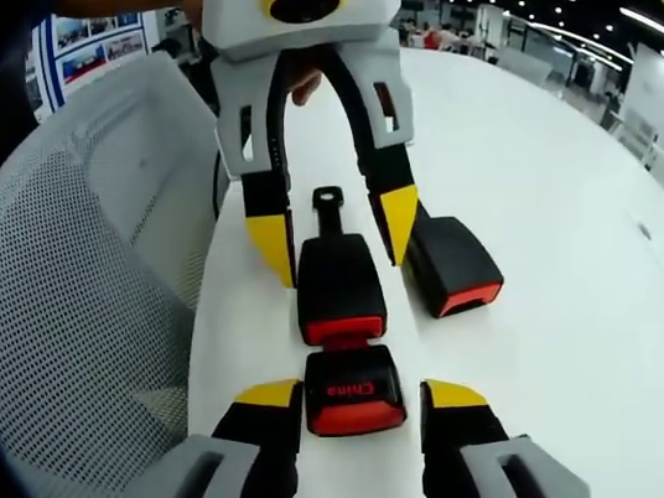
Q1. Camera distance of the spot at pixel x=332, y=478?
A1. Roughly 11.2 cm.

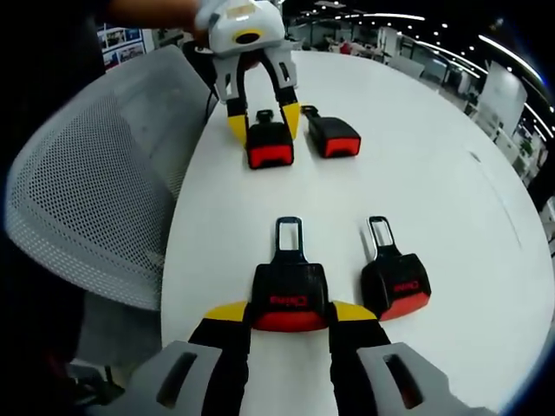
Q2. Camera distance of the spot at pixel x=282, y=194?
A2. Roughly 19.0 cm.

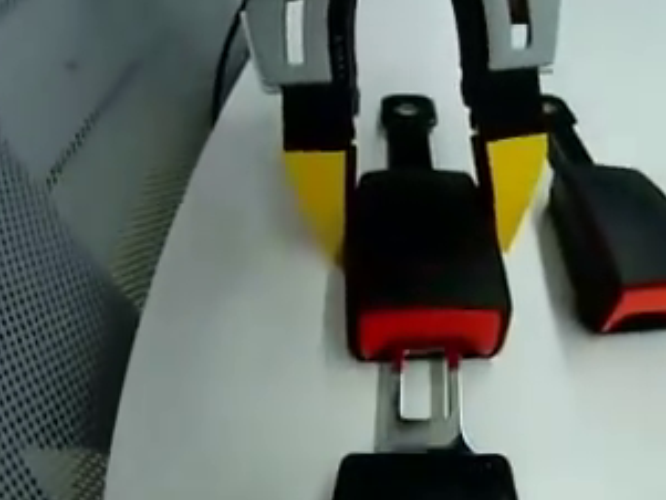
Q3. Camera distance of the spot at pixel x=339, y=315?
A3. Roughly 17.6 cm.

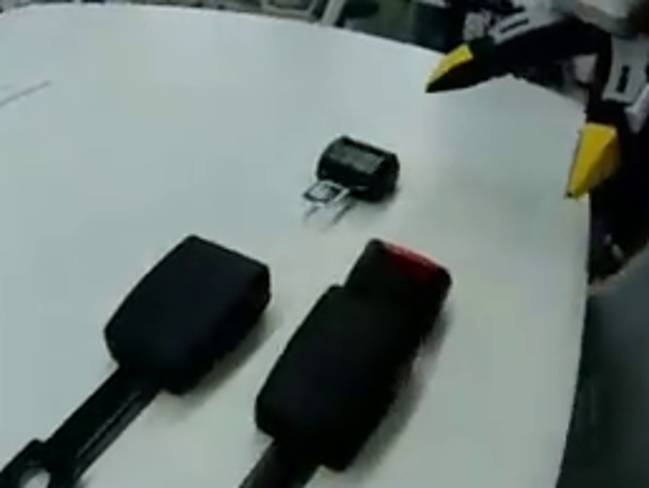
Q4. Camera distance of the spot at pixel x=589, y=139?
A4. Roughly 29.9 cm.

